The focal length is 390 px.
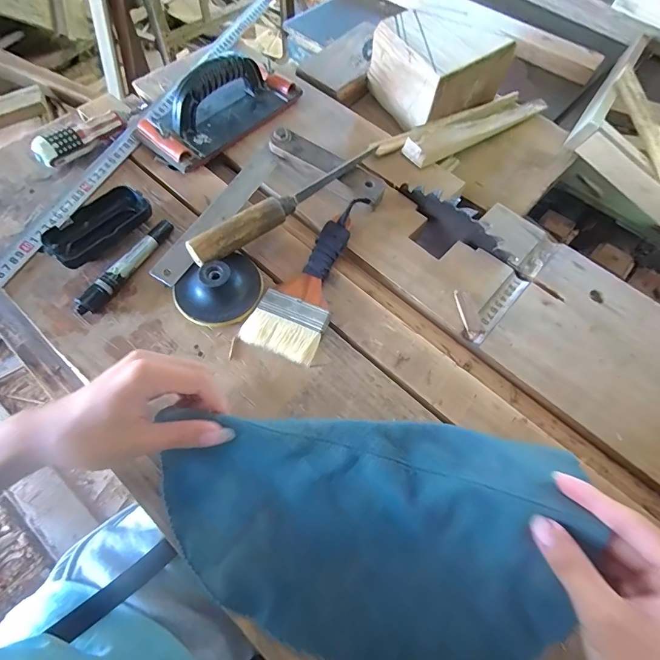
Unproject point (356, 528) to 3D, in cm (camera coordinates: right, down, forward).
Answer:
(2.0, 15.1, 29.6)

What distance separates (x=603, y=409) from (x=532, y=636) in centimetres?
22.4

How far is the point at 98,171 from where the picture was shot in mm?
477

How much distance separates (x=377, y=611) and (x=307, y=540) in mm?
71

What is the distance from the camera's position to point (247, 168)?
1.517 feet

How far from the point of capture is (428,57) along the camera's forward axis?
507 millimetres

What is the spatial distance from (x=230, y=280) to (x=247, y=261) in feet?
0.132

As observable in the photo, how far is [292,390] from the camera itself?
369 millimetres

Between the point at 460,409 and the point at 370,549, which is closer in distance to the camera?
the point at 370,549

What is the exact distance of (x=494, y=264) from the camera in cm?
45.2

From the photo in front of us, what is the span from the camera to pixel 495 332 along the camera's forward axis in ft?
1.356

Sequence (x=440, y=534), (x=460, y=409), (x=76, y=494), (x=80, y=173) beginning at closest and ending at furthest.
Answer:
(x=440, y=534), (x=460, y=409), (x=80, y=173), (x=76, y=494)

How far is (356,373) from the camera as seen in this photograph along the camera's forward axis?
0.381 meters

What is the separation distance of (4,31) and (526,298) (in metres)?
2.399

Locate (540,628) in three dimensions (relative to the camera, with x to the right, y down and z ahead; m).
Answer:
(0.137, 0.193, 0.252)

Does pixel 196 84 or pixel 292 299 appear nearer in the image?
pixel 292 299

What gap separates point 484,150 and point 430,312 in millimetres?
321

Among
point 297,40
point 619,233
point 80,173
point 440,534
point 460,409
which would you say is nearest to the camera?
point 440,534

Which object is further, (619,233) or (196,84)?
(619,233)

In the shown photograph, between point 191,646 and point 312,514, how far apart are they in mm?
227

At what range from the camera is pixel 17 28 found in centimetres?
165.9

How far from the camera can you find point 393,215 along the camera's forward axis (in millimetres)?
478

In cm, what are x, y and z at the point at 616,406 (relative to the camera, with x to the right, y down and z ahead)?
(28.4, 7.5, 38.5)
